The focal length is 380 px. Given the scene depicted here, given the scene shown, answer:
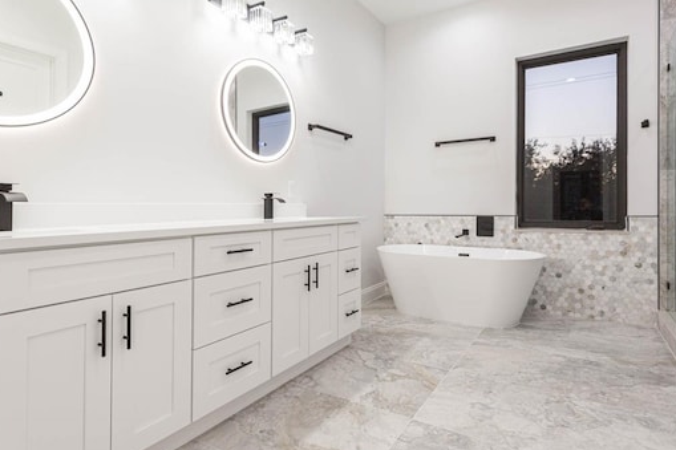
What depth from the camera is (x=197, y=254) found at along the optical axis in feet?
4.86

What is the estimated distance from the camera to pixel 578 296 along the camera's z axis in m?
3.09

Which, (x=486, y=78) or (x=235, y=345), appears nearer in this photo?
(x=235, y=345)

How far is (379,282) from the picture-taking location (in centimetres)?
384

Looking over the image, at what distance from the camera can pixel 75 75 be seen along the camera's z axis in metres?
1.60

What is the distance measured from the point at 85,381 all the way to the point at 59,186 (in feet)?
2.69

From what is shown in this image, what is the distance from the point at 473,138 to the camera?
3.48 metres

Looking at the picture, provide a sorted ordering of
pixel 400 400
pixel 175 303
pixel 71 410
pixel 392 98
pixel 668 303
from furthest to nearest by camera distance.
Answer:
pixel 392 98 > pixel 668 303 > pixel 400 400 > pixel 175 303 > pixel 71 410

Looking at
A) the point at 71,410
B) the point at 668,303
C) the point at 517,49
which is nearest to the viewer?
the point at 71,410

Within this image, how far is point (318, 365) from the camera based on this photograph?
227cm

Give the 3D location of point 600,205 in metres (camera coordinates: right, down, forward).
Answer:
(2.17, -0.17, 3.08)

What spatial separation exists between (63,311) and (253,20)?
197 cm

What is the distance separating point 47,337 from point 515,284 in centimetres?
271

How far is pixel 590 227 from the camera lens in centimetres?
308

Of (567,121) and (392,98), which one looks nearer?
(567,121)

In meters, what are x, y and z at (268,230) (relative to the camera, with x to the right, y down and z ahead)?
(-0.32, 0.02, 1.82)

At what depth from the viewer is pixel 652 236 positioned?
2.85m

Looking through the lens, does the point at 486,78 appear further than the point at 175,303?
Yes

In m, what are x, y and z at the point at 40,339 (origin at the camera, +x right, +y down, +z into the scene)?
(-0.80, 0.30, 1.08)

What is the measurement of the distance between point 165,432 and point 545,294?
9.77 ft

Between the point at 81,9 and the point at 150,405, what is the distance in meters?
1.58

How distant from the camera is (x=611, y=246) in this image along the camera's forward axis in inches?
117

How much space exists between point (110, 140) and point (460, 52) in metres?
3.10
